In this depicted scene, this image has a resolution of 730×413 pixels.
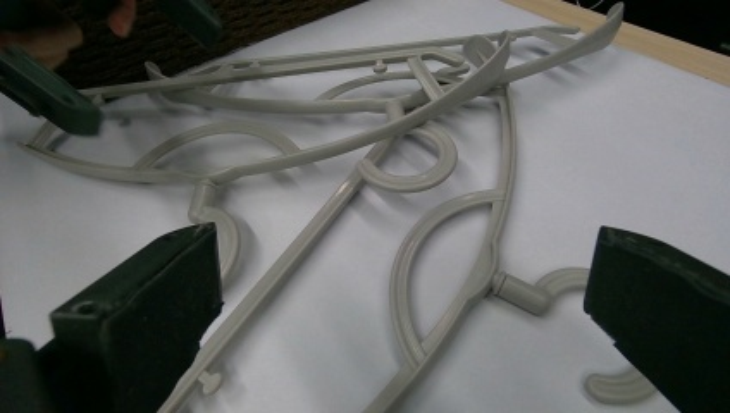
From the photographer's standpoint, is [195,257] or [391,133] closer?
[195,257]

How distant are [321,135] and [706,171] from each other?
264mm

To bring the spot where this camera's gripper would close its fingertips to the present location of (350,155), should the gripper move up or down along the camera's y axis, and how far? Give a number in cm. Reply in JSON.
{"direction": "up", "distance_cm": 4.3}

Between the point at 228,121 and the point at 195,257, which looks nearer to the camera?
the point at 195,257

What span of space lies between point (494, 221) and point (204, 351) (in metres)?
0.174

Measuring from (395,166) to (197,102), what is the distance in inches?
7.11

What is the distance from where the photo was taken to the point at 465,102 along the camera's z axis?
0.290 m

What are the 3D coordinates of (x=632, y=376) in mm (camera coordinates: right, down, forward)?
(123, 78, 170)

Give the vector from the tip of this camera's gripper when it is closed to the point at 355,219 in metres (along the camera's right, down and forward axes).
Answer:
(-0.014, 0.002, 0.123)

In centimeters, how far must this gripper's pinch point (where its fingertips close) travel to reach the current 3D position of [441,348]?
9.8

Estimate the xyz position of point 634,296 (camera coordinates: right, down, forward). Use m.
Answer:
(0.055, 0.019, 0.076)

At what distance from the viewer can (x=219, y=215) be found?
23.7cm

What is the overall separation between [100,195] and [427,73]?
260 mm

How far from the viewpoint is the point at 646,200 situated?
0.233m

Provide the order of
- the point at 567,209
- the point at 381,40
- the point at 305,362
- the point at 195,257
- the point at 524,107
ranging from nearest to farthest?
the point at 195,257 → the point at 305,362 → the point at 567,209 → the point at 524,107 → the point at 381,40

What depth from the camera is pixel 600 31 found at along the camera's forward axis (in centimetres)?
32.0

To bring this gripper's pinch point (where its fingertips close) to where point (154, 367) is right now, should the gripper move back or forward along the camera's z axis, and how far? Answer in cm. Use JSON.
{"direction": "back", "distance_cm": 4.8}

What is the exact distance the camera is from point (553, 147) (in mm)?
267

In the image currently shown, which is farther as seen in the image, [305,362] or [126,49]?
[126,49]

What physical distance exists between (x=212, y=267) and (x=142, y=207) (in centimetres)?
20.8

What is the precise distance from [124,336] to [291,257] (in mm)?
156

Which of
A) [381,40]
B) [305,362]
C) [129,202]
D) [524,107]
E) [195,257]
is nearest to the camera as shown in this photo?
[195,257]

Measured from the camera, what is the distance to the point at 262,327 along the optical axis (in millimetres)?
195

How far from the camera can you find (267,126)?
0.293 m

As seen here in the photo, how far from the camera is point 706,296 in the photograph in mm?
62

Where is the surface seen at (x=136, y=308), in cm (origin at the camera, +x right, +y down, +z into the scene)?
(-3.7, 1.7, 6.0)

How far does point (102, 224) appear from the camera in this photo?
24.6 cm
